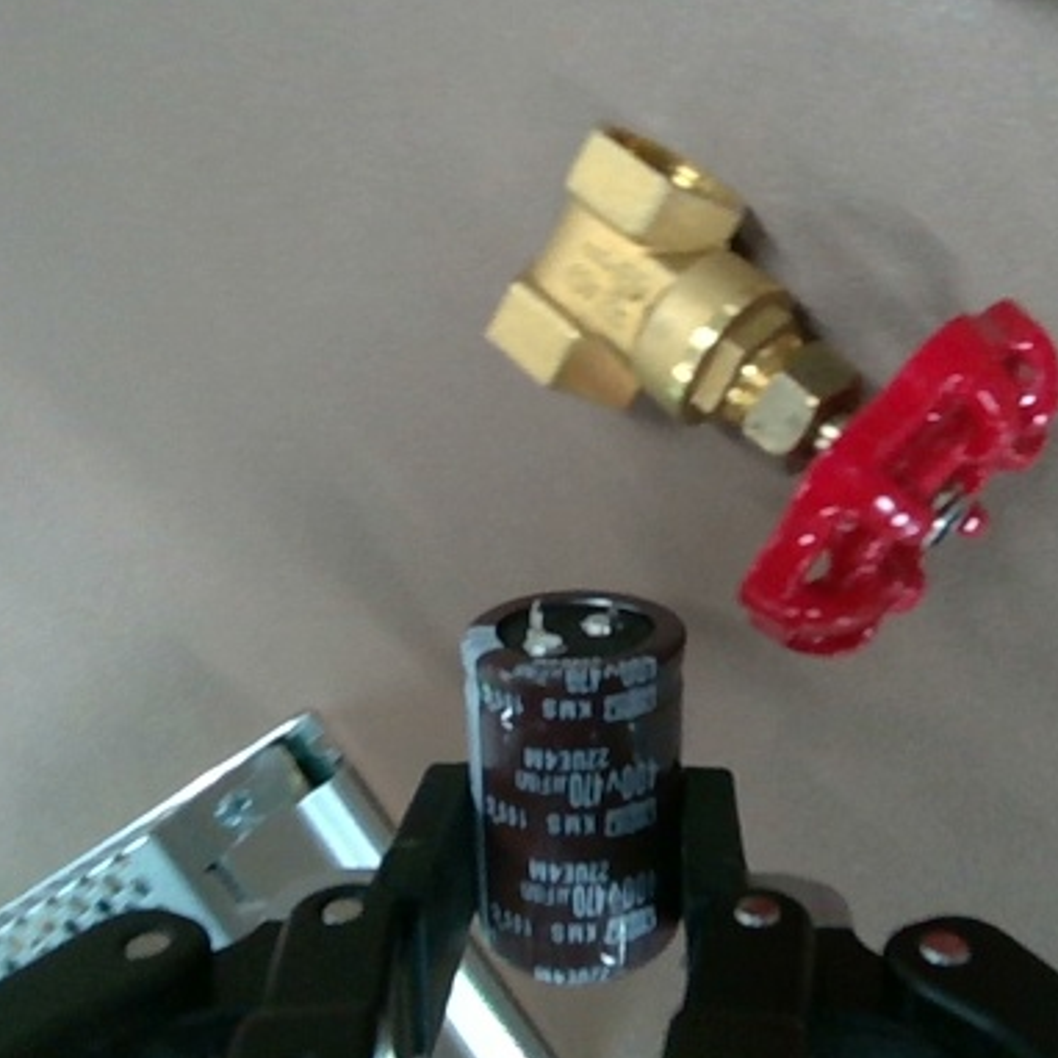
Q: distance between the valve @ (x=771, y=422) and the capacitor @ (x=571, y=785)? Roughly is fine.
~2 inches.
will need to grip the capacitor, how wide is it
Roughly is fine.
~1 inch.
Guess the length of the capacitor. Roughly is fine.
~2 inches.
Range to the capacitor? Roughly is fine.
~5 inches.
